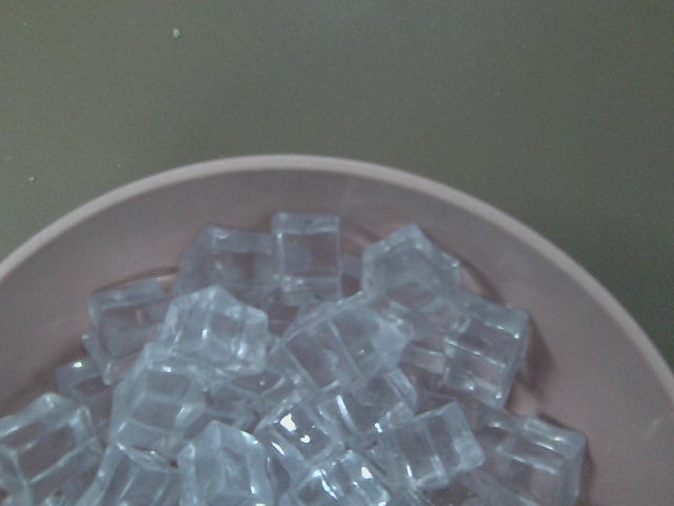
the point at [270, 65] depth from viewpoint ... 0.221 metres
the point at [523, 111] depth from viewpoint ... 0.214 metres
the point at [600, 205] depth from viewpoint ... 0.209 metres
